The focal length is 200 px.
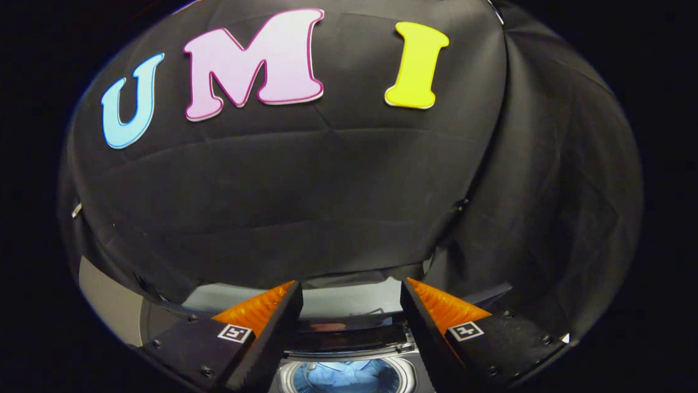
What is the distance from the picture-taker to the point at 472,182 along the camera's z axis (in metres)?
0.683

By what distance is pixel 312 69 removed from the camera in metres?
0.369

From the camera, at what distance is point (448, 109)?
48.5cm

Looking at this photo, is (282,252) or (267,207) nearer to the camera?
(267,207)

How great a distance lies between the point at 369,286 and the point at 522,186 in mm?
1087

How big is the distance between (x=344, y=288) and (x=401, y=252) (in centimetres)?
51.1

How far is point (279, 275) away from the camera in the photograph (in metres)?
0.852

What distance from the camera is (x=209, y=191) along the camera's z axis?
1.684 feet

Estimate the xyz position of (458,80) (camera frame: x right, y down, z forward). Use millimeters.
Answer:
(319, -397, 419)

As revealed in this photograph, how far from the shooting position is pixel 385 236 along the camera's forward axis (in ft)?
2.617

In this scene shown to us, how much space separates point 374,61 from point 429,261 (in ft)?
3.730

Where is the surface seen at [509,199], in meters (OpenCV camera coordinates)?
(0.563, 0.010, 0.528)

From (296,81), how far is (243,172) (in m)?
0.315

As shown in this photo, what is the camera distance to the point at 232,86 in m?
0.346

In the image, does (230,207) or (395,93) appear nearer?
(395,93)

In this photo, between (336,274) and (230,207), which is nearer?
(230,207)

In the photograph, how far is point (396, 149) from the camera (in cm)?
55.3

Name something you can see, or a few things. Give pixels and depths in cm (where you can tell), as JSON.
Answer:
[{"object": "pale panel", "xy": [107, 301]}, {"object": "black cloth wall", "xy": [324, 189], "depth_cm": 59.6}]
